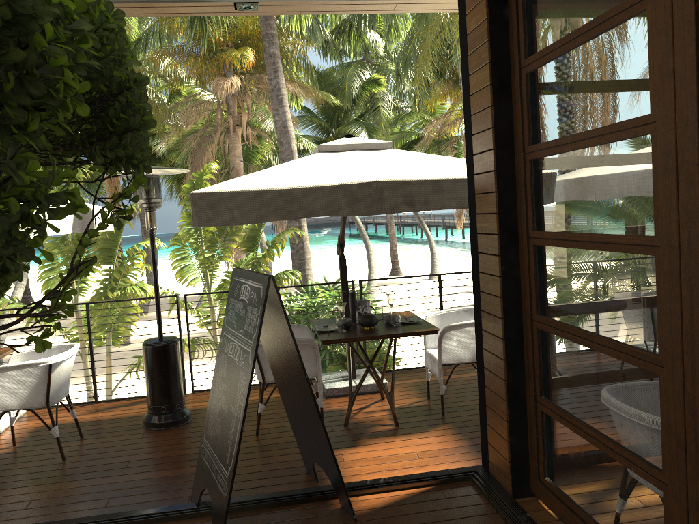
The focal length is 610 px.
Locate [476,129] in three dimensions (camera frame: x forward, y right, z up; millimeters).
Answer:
(3544, 741, 706)

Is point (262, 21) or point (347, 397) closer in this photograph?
point (347, 397)

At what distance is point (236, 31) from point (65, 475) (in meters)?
16.5

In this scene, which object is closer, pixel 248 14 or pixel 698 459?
pixel 698 459

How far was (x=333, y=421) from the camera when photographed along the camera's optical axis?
4.92 metres

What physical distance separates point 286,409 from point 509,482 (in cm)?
142

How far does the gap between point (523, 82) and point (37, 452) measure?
4.39 metres

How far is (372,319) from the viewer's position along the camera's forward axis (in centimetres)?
484

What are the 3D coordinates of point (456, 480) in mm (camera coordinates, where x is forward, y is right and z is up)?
(3696, 652, -1407)

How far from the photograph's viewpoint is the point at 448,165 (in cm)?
425

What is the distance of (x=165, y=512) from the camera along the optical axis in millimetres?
3498

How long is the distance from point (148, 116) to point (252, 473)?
3.39 m

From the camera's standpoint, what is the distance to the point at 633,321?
242 cm

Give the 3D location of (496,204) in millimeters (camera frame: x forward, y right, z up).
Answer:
(3336, 811, 254)

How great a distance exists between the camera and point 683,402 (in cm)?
213

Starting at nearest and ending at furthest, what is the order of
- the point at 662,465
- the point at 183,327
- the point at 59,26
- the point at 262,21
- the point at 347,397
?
the point at 59,26
the point at 662,465
the point at 347,397
the point at 262,21
the point at 183,327

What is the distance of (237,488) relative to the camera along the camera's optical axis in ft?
12.5

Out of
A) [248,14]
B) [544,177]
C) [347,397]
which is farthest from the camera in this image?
[347,397]

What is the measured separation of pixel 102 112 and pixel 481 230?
8.97ft

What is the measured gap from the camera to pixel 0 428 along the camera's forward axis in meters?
5.15

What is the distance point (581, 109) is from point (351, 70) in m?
30.5

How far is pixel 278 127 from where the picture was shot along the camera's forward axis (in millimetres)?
11985

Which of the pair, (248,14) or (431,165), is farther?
(431,165)
